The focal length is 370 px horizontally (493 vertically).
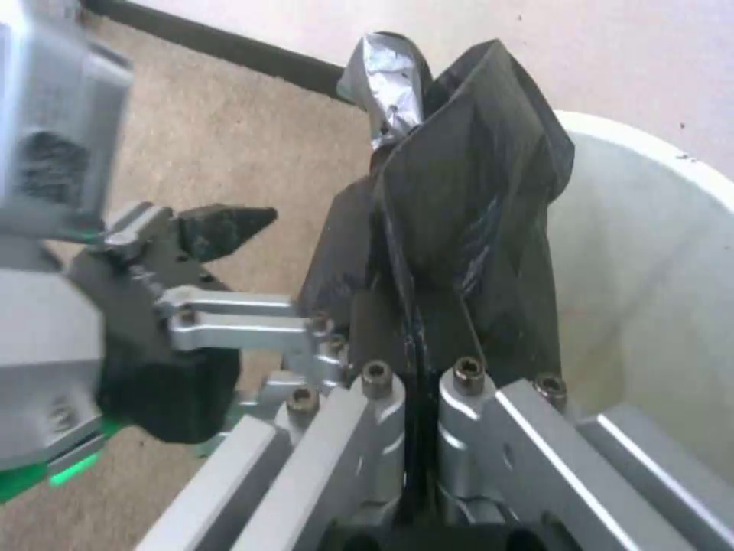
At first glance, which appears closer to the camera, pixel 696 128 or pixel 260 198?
pixel 696 128

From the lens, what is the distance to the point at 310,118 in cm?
69.1

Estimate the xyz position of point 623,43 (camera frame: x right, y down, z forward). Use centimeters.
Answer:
(28.3, -19.4, 41.2)

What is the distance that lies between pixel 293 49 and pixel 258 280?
348 mm

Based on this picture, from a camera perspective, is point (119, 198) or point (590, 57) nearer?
point (590, 57)

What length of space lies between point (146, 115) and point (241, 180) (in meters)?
0.280

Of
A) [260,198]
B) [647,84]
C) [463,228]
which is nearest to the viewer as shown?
[463,228]

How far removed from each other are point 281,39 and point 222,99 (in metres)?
0.158

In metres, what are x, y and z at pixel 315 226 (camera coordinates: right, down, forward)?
(-0.086, -0.058, 0.590)

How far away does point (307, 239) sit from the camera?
583 mm

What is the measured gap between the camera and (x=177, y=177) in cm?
67.7

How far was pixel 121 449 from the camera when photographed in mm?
487

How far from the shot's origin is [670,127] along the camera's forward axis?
1.457 feet

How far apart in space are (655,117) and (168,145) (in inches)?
30.79

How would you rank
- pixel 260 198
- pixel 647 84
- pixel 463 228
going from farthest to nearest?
1. pixel 260 198
2. pixel 647 84
3. pixel 463 228

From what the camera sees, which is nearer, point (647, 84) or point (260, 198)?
point (647, 84)

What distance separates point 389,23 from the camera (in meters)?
0.552

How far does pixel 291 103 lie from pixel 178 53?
1.075ft

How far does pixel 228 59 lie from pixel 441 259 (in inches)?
32.17

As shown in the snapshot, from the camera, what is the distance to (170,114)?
0.750 m

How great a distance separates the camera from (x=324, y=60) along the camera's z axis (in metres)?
0.668

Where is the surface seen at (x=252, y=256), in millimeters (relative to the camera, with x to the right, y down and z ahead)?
(-183, -22, 583)

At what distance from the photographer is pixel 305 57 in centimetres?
68.6
